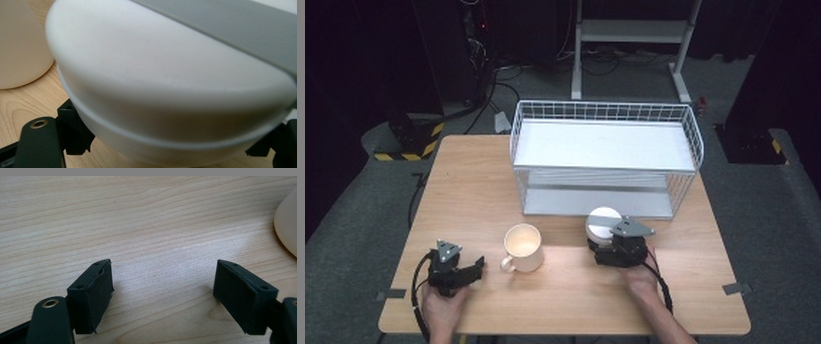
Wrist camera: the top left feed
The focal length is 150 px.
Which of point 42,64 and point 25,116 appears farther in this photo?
point 42,64

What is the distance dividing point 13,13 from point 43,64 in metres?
0.056

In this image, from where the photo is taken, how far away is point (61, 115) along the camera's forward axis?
7.6 cm

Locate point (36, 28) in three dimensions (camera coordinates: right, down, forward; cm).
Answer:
(-12.0, -6.0, 16.2)

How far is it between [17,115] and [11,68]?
0.048 m

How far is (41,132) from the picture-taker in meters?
0.061

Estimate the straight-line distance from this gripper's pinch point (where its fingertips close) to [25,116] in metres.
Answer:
0.134

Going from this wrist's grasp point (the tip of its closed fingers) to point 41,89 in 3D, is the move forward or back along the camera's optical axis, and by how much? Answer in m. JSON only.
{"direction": "forward", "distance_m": 0.054}

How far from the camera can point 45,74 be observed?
0.592 feet

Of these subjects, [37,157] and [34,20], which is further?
[34,20]

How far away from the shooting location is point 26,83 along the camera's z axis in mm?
167

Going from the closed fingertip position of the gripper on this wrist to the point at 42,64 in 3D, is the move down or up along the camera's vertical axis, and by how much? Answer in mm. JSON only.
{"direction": "up", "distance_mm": 29}

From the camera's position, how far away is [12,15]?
134 mm

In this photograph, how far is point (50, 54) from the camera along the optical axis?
18.2cm

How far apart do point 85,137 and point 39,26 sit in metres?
0.154

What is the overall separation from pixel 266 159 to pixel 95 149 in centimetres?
13.0

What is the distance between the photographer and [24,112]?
0.487ft

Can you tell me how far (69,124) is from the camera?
0.076m

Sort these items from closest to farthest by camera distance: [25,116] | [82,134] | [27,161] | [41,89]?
[27,161]
[82,134]
[25,116]
[41,89]

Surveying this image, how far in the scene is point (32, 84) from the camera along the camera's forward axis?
0.171 m

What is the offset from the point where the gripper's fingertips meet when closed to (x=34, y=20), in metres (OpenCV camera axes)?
(-0.128, -0.073, 0.047)

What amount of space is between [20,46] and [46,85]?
0.150 feet

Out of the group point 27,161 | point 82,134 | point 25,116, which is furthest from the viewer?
point 25,116

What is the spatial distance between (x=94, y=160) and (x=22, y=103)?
0.100 m

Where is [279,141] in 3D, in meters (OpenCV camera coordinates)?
(0.063, 0.027, 0.072)

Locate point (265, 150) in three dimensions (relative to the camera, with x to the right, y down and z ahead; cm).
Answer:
(6.1, 3.5, 7.8)

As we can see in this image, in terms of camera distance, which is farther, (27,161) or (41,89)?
(41,89)
